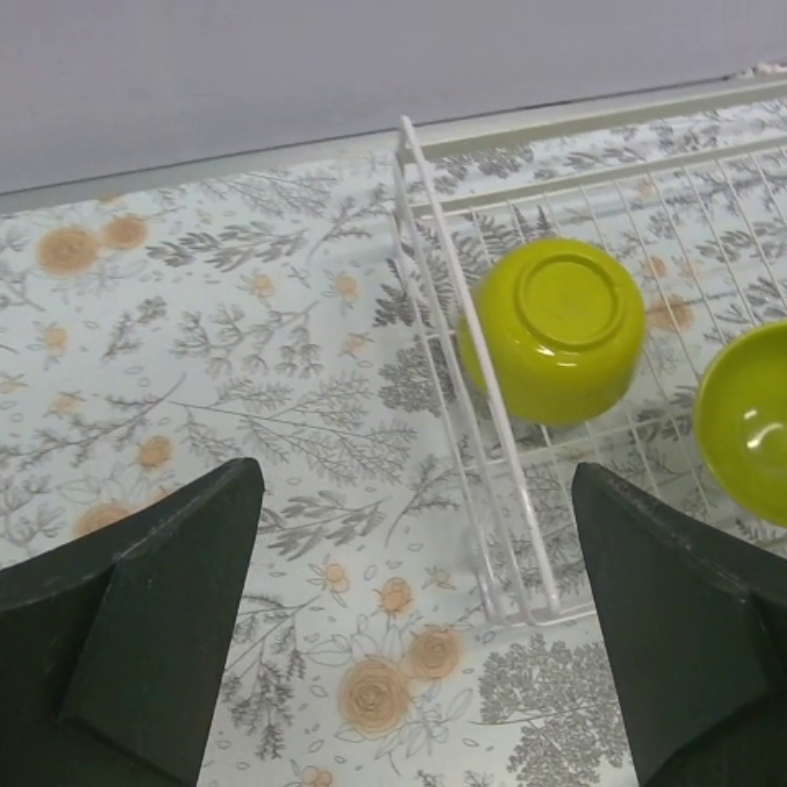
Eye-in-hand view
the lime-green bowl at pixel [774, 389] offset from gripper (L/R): right: 7.8 inches
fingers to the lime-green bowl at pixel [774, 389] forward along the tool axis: 6.0 inches
